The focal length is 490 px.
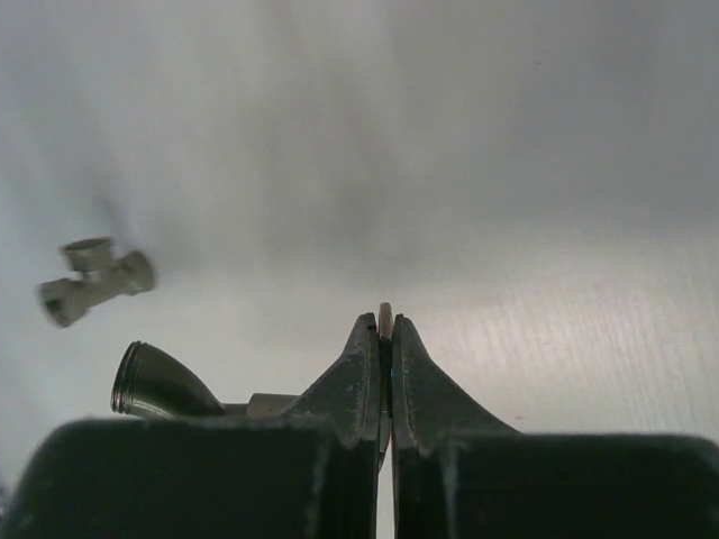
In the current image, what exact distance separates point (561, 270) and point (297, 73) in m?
0.12

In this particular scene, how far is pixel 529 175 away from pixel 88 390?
1.310 ft

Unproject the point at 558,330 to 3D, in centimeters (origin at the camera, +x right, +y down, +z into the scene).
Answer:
(7.3, 2.2, 17.2)

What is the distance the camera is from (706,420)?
0.508 ft

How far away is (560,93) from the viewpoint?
143 mm

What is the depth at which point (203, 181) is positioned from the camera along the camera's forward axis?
243mm

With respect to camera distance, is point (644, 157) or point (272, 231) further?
point (272, 231)

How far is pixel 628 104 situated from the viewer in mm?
135

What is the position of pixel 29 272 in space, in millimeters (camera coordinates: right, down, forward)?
(-252, 2, 387)

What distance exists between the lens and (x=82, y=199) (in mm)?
308

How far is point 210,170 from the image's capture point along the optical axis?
23.8cm

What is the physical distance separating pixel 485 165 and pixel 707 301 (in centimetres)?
8.2

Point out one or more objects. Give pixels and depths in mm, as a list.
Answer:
- white tabletop (643,337): 156 mm

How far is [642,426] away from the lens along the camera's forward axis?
0.17m

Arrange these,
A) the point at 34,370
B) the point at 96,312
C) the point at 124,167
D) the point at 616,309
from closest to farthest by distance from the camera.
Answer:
the point at 616,309, the point at 124,167, the point at 96,312, the point at 34,370

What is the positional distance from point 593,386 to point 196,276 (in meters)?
0.21

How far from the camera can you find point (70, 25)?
25.4 cm

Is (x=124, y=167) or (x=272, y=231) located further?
(x=124, y=167)
